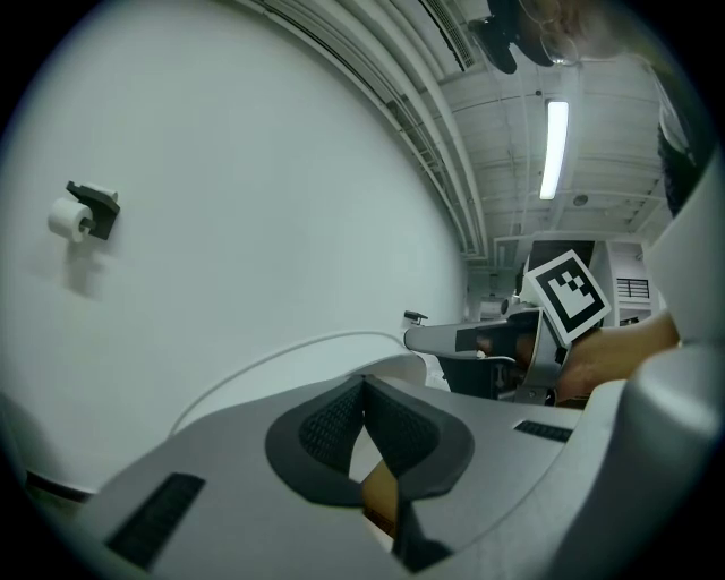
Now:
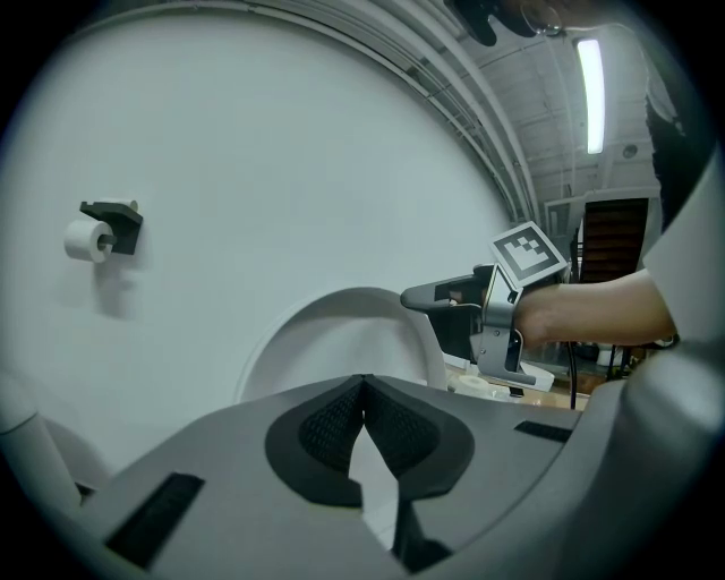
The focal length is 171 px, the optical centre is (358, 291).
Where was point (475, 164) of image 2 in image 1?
[432, 198]
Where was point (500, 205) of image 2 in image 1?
[451, 236]
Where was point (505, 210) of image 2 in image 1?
[457, 241]
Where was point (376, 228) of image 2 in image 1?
[320, 246]
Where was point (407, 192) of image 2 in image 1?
[355, 217]
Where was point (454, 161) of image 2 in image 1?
[411, 193]
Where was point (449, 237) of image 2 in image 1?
[391, 260]
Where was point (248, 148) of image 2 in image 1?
[219, 161]
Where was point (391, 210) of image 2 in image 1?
[337, 232]
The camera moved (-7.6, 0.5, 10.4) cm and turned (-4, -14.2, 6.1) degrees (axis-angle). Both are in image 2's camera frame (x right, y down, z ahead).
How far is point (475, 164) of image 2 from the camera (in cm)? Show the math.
In image 1: (432, 198)
Lens distortion: too large to triangulate
Estimated depth ≈ 133.4 cm
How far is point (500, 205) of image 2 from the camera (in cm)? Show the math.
In image 1: (451, 236)
Lens distortion: too large to triangulate
Estimated depth ≈ 177.8 cm
